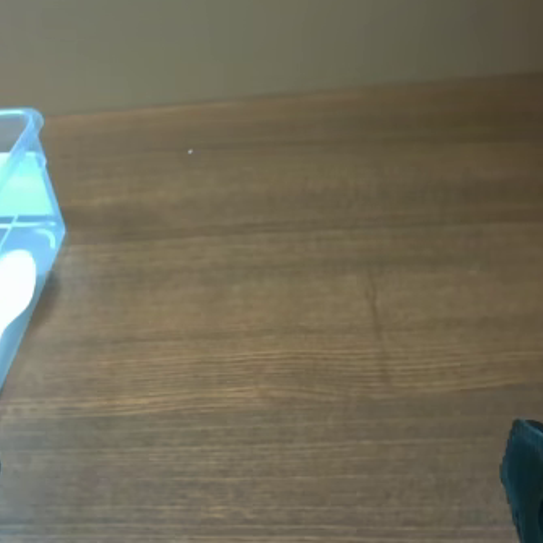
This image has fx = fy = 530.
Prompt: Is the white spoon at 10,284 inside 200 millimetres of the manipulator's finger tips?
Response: nope

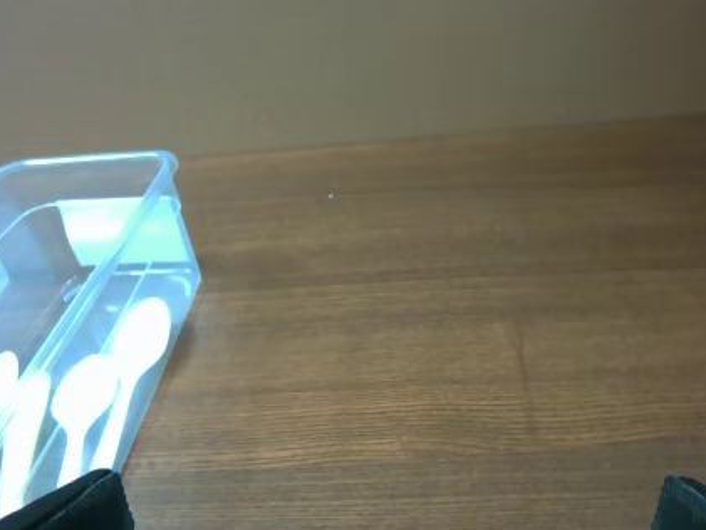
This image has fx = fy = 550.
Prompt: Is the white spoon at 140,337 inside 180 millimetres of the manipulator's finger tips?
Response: nope

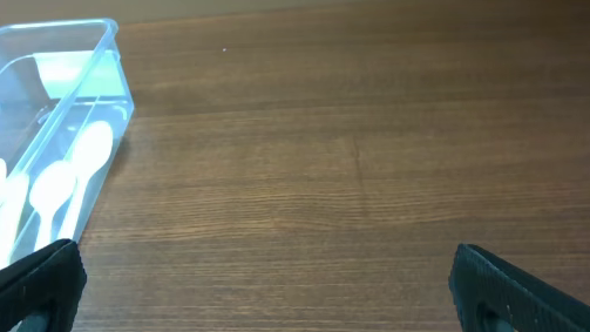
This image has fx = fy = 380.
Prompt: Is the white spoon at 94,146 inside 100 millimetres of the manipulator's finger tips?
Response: nope

